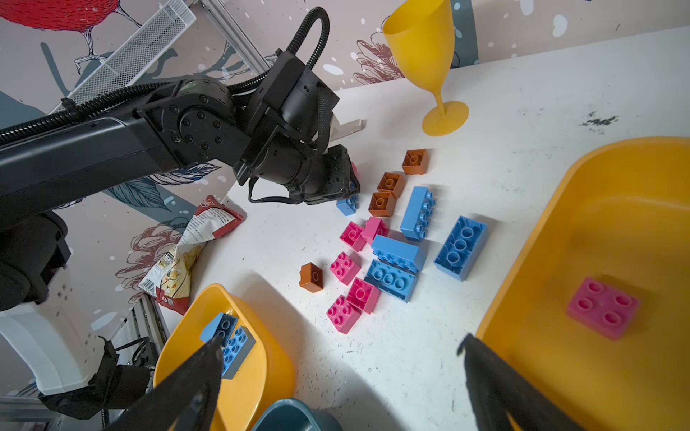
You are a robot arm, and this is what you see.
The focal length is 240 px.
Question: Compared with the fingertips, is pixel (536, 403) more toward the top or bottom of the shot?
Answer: bottom

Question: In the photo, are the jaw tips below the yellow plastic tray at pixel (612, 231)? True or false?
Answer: true

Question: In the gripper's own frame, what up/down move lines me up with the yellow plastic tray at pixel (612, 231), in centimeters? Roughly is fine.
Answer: 3 centimeters down

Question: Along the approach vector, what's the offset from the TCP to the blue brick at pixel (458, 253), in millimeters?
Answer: roughly 163 millimeters

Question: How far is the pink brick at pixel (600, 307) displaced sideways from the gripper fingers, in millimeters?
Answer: 204 millimeters right

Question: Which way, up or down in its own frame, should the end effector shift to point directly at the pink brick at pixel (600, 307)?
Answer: down

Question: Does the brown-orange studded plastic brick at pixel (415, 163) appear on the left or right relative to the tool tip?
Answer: right

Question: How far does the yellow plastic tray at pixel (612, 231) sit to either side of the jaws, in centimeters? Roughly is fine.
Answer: 25 centimeters right

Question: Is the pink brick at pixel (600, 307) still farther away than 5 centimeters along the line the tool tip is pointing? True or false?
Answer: true

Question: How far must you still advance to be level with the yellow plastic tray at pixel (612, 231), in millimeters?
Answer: roughly 128 millimeters

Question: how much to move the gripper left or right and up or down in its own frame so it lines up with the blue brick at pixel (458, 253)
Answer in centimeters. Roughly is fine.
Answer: 13 centimeters right and 8 centimeters down

